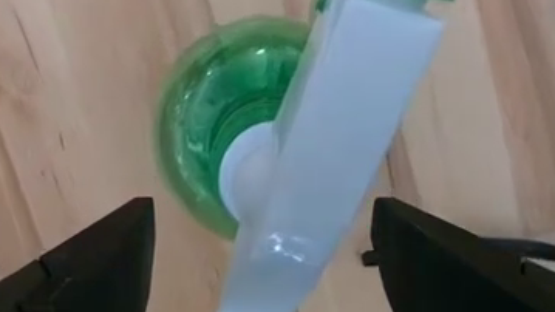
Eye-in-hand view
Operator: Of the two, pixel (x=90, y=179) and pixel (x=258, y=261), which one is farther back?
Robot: pixel (x=90, y=179)
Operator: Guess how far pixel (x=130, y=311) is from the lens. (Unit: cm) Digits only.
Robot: 8.7
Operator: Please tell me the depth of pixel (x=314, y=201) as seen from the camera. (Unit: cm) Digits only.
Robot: 8.3
